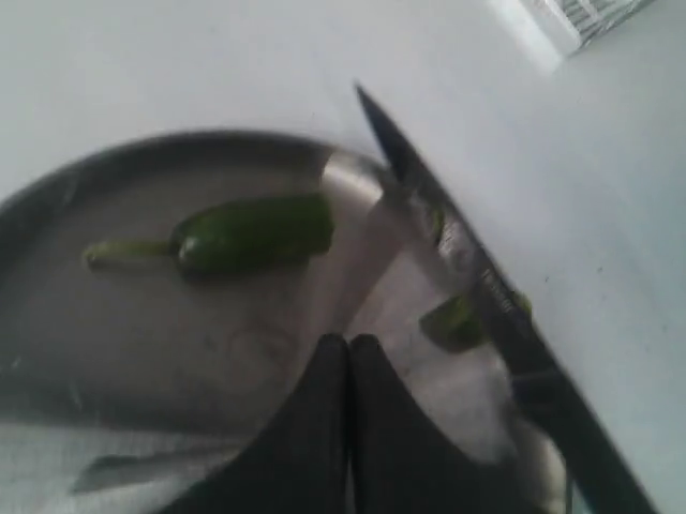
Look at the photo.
Between pixel (x=337, y=261) and pixel (x=107, y=326), which is nearer the lens? Use a full sentence. The nearer to the camera, of pixel (x=107, y=326) and pixel (x=337, y=261), is pixel (x=107, y=326).
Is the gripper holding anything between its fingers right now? No, nothing
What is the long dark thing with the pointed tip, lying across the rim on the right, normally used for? Cutting food
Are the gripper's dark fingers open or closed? The gripper looks closed, with its two fingers together.
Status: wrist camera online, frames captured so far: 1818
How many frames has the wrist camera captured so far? The wrist camera has captured 1818 frames so far.
